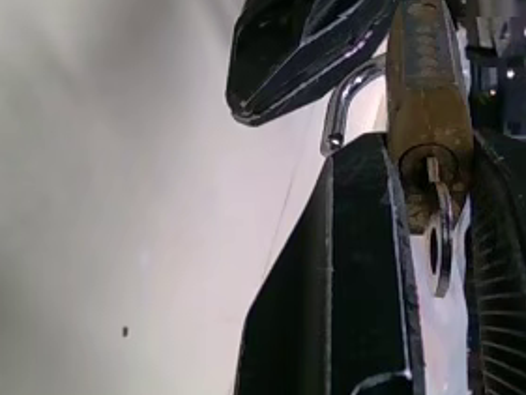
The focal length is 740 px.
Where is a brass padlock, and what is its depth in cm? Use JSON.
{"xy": [425, 109], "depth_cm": 9.7}
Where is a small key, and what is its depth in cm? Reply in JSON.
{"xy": [437, 246], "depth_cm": 9.6}
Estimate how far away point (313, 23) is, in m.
0.130
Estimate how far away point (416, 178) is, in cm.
9.5
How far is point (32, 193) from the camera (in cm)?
16.2
